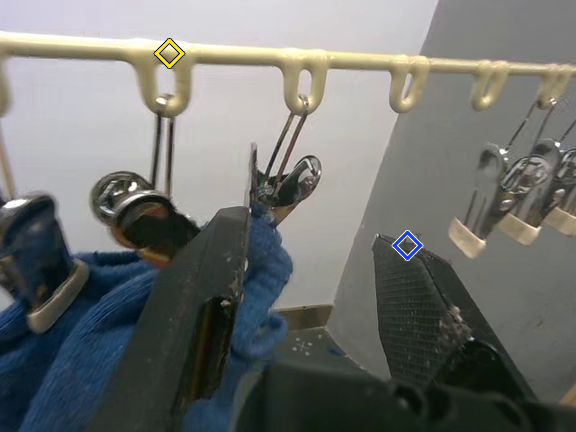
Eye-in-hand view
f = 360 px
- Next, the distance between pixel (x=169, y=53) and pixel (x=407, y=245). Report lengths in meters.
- 0.095 m
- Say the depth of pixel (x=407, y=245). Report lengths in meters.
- 0.093 m
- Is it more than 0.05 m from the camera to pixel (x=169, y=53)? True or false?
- true
